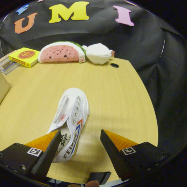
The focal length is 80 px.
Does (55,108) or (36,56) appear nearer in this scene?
(55,108)

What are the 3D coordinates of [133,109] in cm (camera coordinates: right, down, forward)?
(15.0, 6.5, 28.2)

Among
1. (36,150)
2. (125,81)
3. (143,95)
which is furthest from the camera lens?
(125,81)

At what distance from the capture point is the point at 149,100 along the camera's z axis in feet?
1.061

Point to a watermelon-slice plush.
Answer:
[61,53]

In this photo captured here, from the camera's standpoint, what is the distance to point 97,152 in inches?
6.63

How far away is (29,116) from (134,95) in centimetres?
41.3

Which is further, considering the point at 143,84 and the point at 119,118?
the point at 143,84

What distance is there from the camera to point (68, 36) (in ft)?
1.675

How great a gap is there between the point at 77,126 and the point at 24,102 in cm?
24.4

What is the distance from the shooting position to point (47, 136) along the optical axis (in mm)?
103

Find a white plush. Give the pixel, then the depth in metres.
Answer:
(98, 53), 0.389 metres

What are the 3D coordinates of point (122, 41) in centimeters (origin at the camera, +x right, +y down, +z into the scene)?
(26.9, -50.0, 54.8)

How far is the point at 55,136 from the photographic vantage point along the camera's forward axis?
10.6 cm

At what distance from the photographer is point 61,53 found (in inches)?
15.34

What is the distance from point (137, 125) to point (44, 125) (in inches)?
11.81

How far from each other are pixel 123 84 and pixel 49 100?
315 mm

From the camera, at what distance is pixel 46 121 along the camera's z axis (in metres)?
0.210

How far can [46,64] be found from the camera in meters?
0.422

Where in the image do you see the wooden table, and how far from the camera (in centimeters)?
[116, 104], 28.9 centimeters
